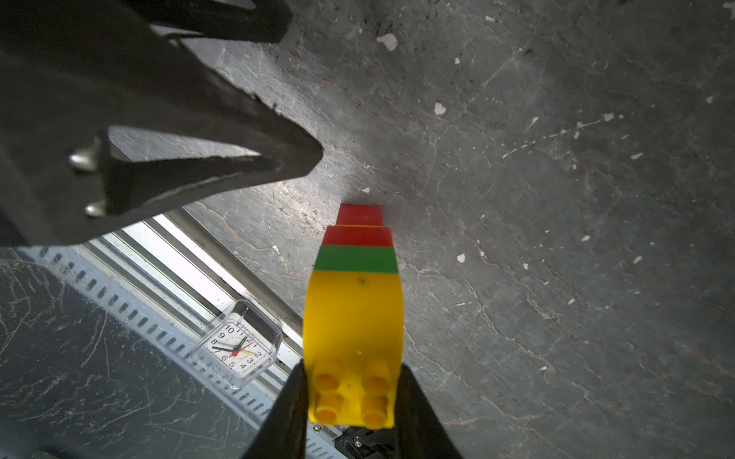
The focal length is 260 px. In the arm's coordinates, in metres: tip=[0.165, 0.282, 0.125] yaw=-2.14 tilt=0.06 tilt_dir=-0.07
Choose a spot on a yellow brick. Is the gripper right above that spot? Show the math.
Yellow brick: at (354, 317)
Going straight down, the gripper lands at: (355, 377)
Gap right in the image ~ -0.001 m
Gap up in the image ~ 0.023 m
Image right, in the arm's axes = (cos(yaw), sin(yaw)) = (cos(-2.14), sin(-2.14)) = (-0.539, -0.842)
Image up, in the arm's axes = (-sin(yaw), cos(yaw)) = (0.842, -0.539)
Move = gap right * image right + gap up * image up = -0.001 * (-0.539, -0.842) + 0.023 * (0.842, -0.539) = (0.020, -0.012) m
Target = tip + move = (0.165, 0.282) + (0.020, -0.012) = (0.185, 0.270) m
Distance to move = sqrt(0.020**2 + (-0.012)**2) = 0.023 m
Lined up (within 0.02 m)? 0.023 >= 0.02, so no
